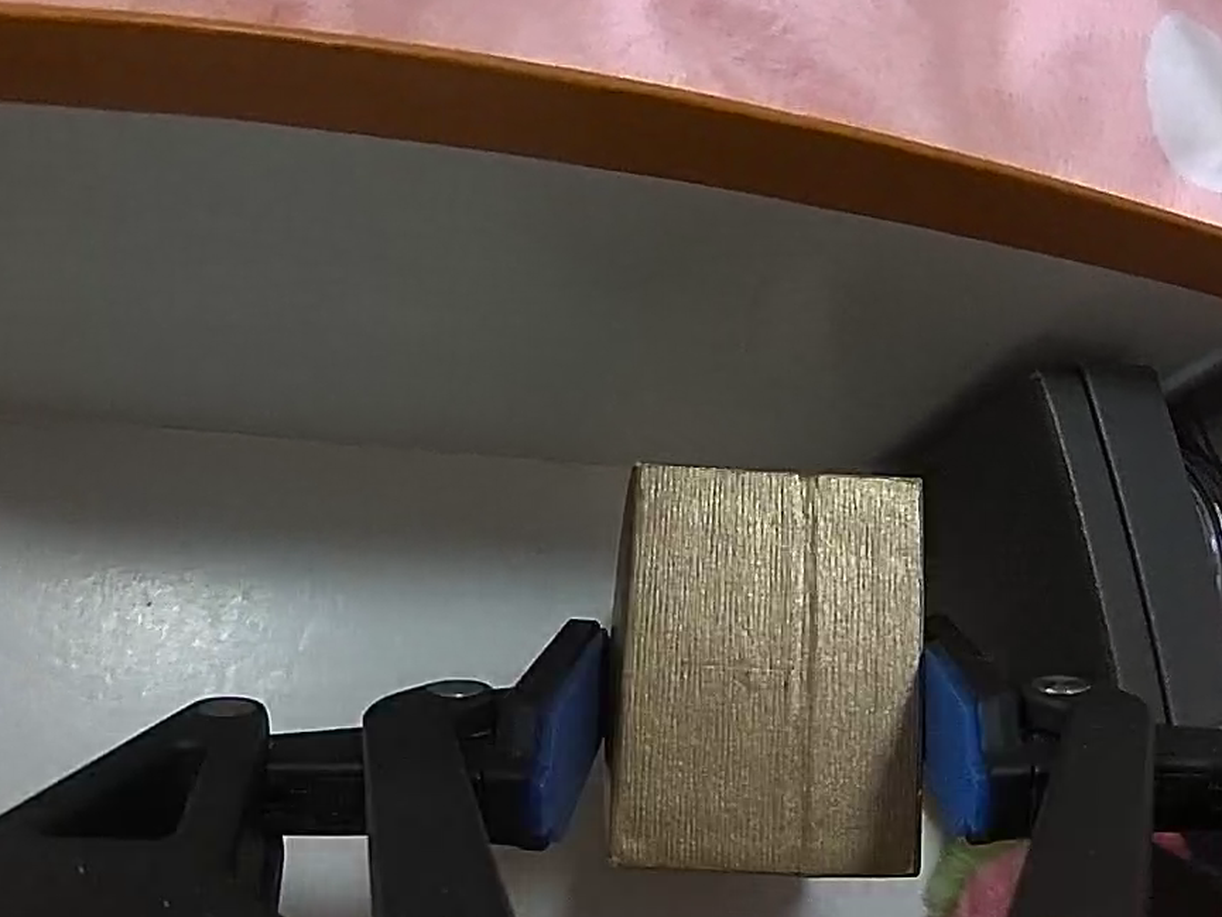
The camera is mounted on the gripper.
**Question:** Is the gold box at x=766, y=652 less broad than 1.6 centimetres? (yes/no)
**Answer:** No.

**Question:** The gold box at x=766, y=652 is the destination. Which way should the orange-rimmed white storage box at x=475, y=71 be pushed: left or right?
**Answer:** Right.

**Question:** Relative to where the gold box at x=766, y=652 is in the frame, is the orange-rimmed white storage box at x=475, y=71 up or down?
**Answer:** Up.

